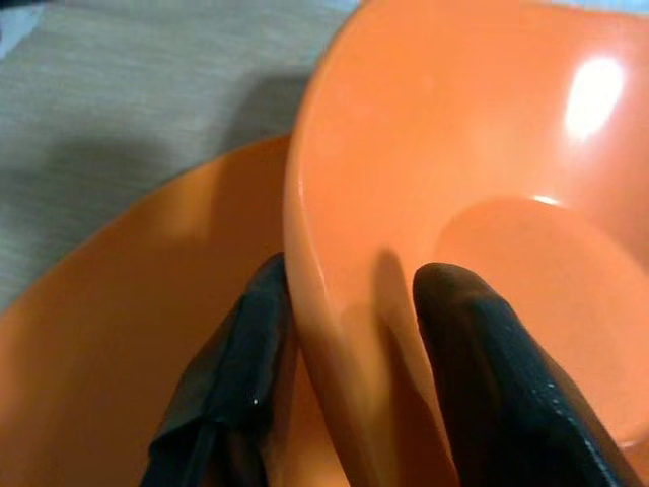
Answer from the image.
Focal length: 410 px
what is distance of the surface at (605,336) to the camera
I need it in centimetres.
13.4 cm.

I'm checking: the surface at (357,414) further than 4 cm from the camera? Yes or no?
Yes.

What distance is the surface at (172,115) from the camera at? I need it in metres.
0.198 m.

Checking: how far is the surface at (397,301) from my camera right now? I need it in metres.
0.106 m.

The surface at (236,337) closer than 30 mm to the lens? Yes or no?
No.

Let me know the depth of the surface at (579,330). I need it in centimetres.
13.3 cm.

